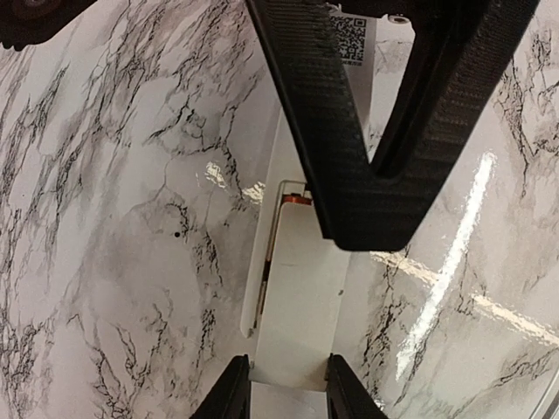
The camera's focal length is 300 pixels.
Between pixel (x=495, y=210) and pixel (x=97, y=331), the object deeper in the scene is pixel (x=97, y=331).
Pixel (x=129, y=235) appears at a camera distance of 14.1 cm.
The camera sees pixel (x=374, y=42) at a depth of 10.5 cm.
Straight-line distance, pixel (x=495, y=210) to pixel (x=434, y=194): 8.9 cm.
